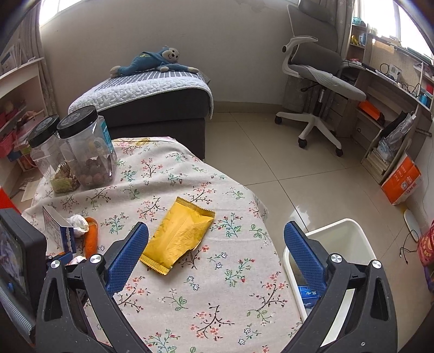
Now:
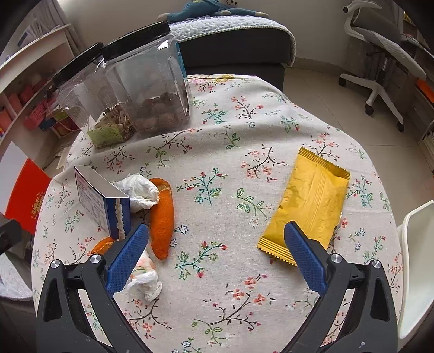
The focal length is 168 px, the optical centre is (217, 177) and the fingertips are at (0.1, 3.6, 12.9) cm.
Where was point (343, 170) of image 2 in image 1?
[208, 211]
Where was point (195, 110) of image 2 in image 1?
[118, 170]
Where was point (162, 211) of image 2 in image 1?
[90, 236]
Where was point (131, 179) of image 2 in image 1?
[74, 217]
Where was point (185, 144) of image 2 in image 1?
[107, 196]
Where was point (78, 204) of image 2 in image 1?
[44, 231]
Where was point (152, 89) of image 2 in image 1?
[91, 152]
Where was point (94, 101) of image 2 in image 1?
[54, 159]
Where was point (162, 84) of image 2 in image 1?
[97, 151]
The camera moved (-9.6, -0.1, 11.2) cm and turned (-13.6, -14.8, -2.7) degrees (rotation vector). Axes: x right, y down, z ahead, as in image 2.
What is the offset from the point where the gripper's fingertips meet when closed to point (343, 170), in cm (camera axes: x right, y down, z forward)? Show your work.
Same point in image 1: (208, 211)
Lens distortion: too large to triangulate
Estimated depth ~ 15.8 cm
Right of the camera ~ 15.1 cm
Down from the camera ~ -0.8 cm
From the fingertips = (right, down, depth) - fingertips = (15.1, -0.8, 15.8) - (0.1, 3.6, 12.9) = (15.0, -4.4, 2.9) cm
If I closed now, would that point be between the fingertips? no
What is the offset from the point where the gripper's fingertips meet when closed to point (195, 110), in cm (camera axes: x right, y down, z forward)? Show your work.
Same point in image 1: (118, 170)
Lens distortion: too large to triangulate
Estimated depth ~ 25.2 cm
Right of the camera ~ -3.4 cm
Down from the camera ~ -10.7 cm
From the fingertips = (right, down, depth) - fingertips = (-3.4, -10.7, 25.2) - (0.1, 3.6, 12.9) = (-3.5, -14.3, 12.3) cm
If I closed now, would that point be between the fingertips? no
